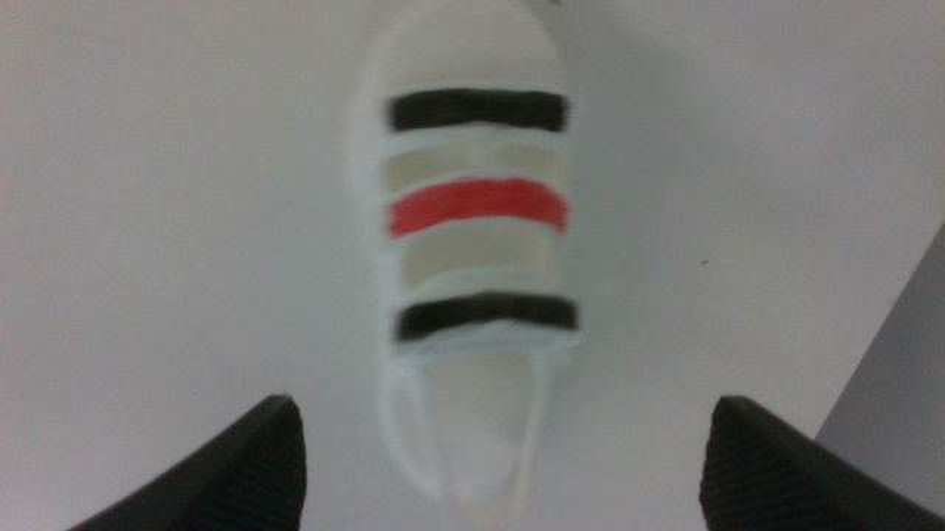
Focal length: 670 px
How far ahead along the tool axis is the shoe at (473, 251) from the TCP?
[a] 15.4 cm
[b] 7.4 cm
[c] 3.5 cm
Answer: [c] 3.5 cm
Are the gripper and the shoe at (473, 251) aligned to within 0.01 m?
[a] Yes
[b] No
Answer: [b] No
